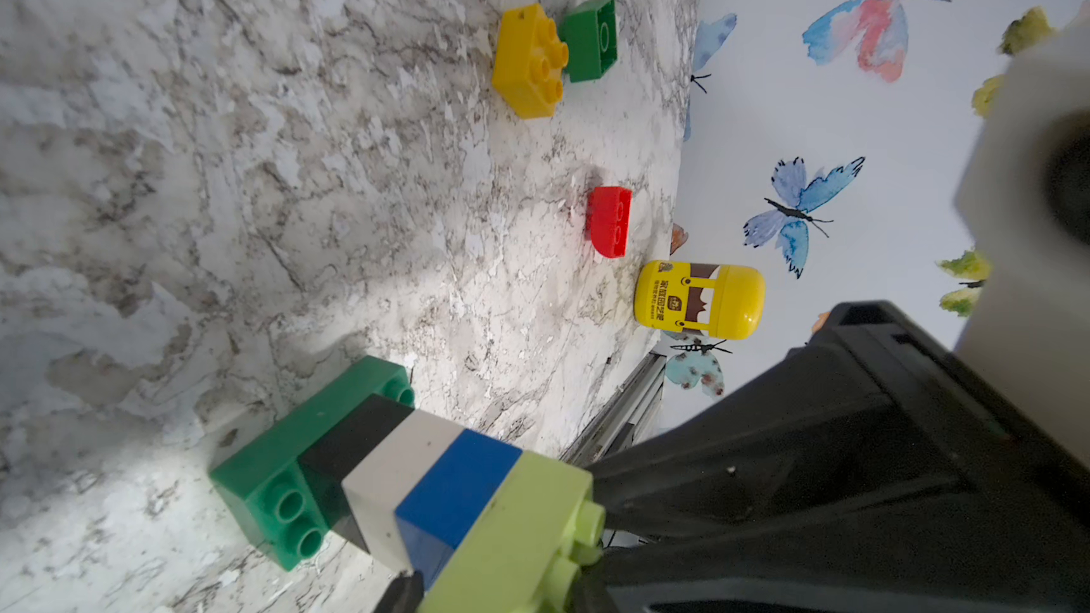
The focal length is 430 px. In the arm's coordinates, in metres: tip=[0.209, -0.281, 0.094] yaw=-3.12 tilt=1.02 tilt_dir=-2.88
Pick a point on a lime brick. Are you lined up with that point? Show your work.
Lime brick: pixel (506, 558)
Spot straight below the gripper: (375, 537)
Offset right in the image ~ -0.003 m
Offset up in the image ~ 0.014 m, ignoring height (the point only appears below the landing spot because of the viewpoint)
Image right, in the arm's axes = (cos(yaw), sin(yaw)) = (cos(-3.12), sin(-3.12)) = (-1.000, -0.022)
Image up, in the arm's axes = (-sin(yaw), cos(yaw)) = (0.022, -1.000)
Move = offset right * image right + offset up * image up = -0.003 * (-1.000, -0.022) + 0.014 * (0.022, -1.000) = (0.003, -0.014) m
Target = tip + move = (0.209, -0.281) + (0.003, -0.014) = (0.212, -0.295) m
Length of the move = sqrt(0.003**2 + (-0.014)**2) = 0.014 m
Lined up (within 0.02 m)? 0.014 < 0.02, so yes
